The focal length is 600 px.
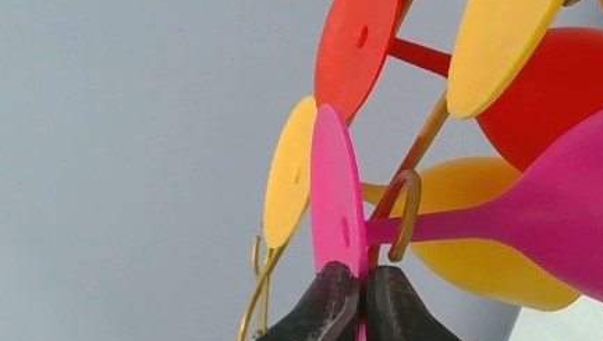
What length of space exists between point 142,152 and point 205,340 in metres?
0.218

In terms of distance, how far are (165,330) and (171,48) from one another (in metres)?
0.301

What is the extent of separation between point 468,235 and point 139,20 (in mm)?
525

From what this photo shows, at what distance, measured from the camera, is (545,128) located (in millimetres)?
254

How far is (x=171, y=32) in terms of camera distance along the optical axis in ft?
2.011

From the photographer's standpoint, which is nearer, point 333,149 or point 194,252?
point 333,149

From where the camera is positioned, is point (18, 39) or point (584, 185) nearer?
point (584, 185)

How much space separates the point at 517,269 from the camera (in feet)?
0.983

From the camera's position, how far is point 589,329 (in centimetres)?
53.6

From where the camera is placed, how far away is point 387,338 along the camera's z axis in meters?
0.093

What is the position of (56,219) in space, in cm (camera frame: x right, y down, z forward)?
(-24.4, 5.0, 63.5)

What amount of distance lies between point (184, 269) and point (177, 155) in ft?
0.405

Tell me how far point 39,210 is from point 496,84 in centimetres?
60.2

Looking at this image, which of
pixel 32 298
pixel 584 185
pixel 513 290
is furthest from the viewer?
pixel 32 298

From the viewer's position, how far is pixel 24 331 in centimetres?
65.2

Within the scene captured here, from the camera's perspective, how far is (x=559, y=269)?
143 mm

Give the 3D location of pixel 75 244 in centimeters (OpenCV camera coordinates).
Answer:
(-22.8, 7.6, 64.1)

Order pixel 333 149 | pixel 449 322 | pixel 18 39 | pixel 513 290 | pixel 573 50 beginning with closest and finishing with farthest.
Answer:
1. pixel 333 149
2. pixel 573 50
3. pixel 513 290
4. pixel 18 39
5. pixel 449 322

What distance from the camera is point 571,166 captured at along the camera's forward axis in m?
0.140

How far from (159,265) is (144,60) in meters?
0.212

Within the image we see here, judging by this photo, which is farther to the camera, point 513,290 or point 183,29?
point 183,29

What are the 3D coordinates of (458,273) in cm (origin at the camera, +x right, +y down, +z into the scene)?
(8.4, 5.5, 30.8)

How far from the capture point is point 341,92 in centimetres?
24.5
